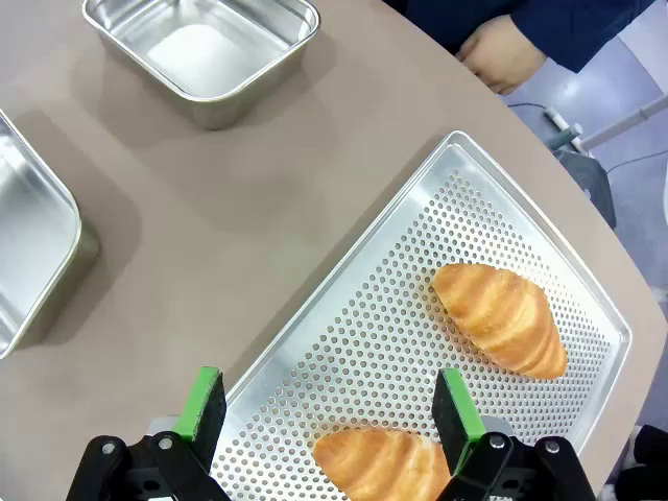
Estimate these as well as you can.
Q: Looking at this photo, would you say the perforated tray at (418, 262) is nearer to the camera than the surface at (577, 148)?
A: Yes.
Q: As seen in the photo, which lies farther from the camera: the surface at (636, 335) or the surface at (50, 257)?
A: From the camera's viewpoint, the farther of the surface at (636, 335) and the surface at (50, 257) is the surface at (636, 335).
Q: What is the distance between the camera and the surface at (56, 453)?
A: The surface at (56, 453) appears at a camera distance of 20.5 centimetres.
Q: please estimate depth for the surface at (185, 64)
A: The surface at (185, 64) has a depth from the camera of 27.3 centimetres.
